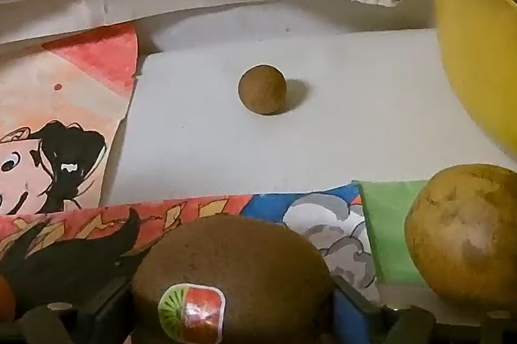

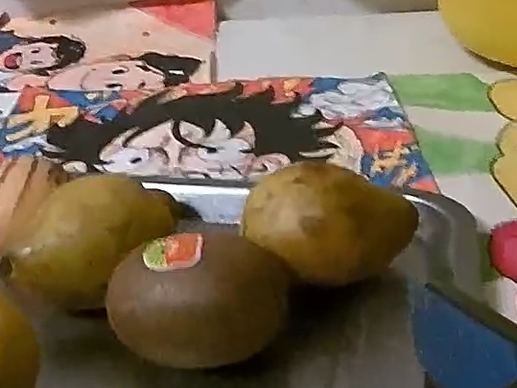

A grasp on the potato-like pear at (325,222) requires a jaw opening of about 66 millimeters.
